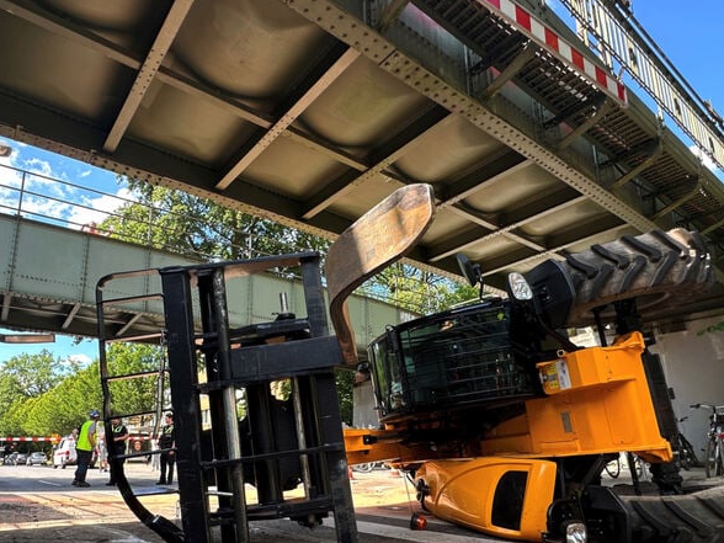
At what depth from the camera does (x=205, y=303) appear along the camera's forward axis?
9.76 ft

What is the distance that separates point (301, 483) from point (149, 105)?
4.13 metres

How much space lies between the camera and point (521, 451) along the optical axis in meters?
5.01

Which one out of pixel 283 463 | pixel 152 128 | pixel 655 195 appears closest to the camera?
pixel 283 463

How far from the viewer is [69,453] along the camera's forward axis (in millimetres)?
29522

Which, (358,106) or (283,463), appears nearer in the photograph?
(283,463)

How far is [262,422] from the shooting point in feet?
9.84

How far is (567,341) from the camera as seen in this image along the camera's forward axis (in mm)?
4648

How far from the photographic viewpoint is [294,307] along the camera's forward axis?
518 inches

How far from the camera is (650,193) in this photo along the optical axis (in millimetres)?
8919

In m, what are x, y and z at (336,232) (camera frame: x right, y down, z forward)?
(-0.40, -0.55, 7.83)

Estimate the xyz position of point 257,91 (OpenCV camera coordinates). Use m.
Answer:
(-1.06, -1.77, 5.32)

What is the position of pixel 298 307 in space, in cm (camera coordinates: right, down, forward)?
(-176, 100, 1418)

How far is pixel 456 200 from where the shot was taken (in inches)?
282

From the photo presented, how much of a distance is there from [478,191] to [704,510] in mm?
4460

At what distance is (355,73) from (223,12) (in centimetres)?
139

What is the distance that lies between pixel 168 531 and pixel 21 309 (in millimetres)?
11147

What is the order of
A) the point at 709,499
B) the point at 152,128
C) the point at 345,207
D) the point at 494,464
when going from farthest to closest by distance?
the point at 345,207 → the point at 152,128 → the point at 494,464 → the point at 709,499

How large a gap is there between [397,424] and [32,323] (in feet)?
34.4

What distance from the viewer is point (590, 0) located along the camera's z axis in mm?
7198

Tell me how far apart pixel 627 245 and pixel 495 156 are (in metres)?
2.68

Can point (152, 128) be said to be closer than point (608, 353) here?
No

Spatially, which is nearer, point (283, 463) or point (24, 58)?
point (283, 463)
